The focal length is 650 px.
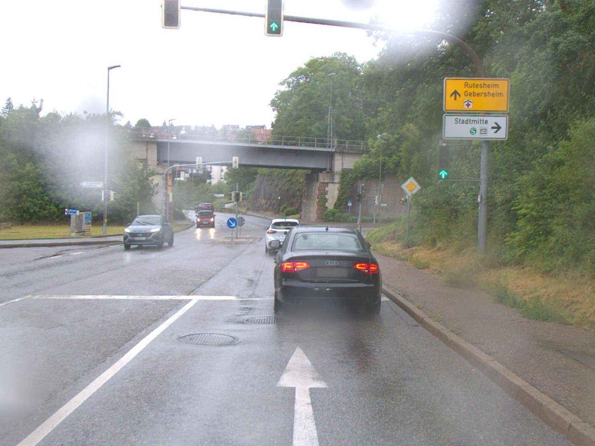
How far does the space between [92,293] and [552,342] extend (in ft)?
29.1

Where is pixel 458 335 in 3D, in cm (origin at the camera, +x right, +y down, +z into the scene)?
(201, 134, 806)

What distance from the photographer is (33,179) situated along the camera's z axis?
54.8m

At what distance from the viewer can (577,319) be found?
9.42m

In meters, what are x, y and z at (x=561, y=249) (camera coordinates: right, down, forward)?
(5.34, 0.52, 13.02)

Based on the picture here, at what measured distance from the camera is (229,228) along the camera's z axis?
3554 centimetres

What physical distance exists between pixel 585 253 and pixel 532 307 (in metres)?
2.48

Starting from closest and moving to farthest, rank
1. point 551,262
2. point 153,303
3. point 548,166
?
point 153,303
point 551,262
point 548,166

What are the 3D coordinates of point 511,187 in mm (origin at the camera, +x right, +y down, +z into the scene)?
(5470, -871, 16529)

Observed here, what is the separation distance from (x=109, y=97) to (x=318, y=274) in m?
33.9

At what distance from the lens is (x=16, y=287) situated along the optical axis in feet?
46.5

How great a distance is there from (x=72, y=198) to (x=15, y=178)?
184 inches

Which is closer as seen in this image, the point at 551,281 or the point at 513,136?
the point at 551,281

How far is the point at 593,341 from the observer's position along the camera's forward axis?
8.06 metres

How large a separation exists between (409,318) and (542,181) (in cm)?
647

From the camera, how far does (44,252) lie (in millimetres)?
26998

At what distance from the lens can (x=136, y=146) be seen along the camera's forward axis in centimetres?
7051

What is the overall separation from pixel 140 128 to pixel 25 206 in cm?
1926

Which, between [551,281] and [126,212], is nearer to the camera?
[551,281]

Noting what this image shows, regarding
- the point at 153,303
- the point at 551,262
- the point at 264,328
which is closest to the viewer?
the point at 264,328

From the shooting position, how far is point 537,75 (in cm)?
1875

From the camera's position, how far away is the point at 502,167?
1762cm
